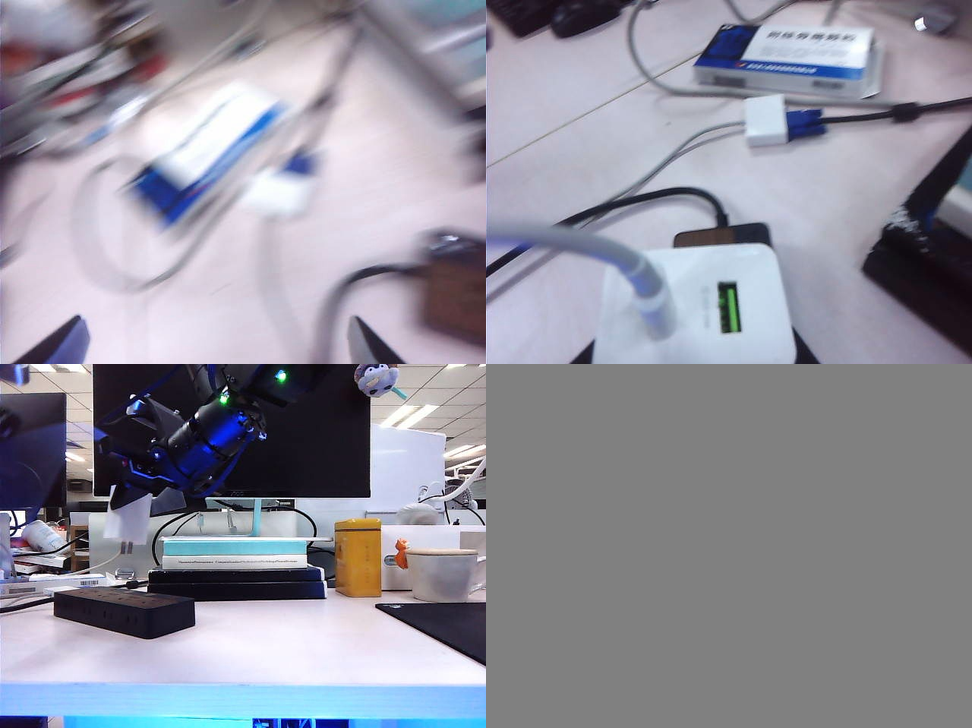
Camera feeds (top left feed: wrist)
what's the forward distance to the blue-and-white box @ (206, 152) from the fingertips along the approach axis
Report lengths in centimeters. 28.9
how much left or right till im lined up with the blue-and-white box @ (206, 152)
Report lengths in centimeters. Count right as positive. -4.2
